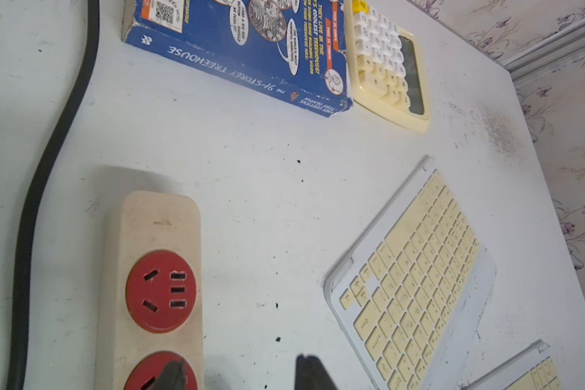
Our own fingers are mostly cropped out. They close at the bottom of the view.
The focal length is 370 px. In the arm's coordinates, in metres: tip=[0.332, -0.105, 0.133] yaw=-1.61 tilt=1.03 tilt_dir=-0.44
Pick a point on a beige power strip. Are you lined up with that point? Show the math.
Beige power strip: at (151, 325)
Going straight down, the gripper lands at: (134, 367)
Error right in the picture ≈ 0.004 m
Error up in the picture ≈ 0.016 m
Picture right, in the arm's axes = (cos(yaw), sin(yaw)) = (cos(-1.61), sin(-1.61)) = (-0.039, -0.999)
Picture up, in the arm's axes = (-sin(yaw), cos(yaw)) = (0.999, -0.039)
Move = error right × picture right + error up × picture up = 0.004 × (-0.039, -0.999) + 0.016 × (0.999, -0.039) = (0.016, -0.005) m
Target = tip + move = (0.332, -0.105) + (0.016, -0.005) = (0.348, -0.110) m
Distance to move = √(0.016² + (-0.005)²) = 0.017 m
Lined up (within 0.02 m)? 0.017 < 0.02, so yes
